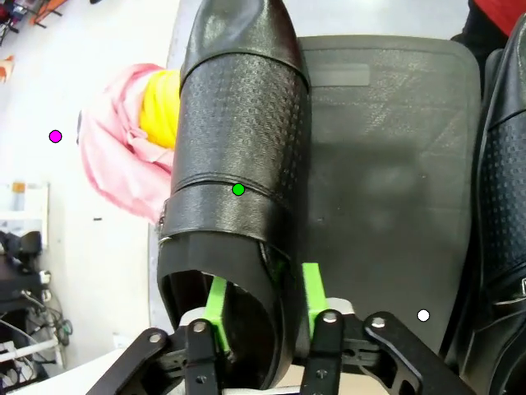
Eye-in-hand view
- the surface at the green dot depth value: 13.2 centimetres
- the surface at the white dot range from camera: 19.1 centimetres
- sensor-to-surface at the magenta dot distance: 183.5 centimetres
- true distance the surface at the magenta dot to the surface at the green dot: 238.1 centimetres
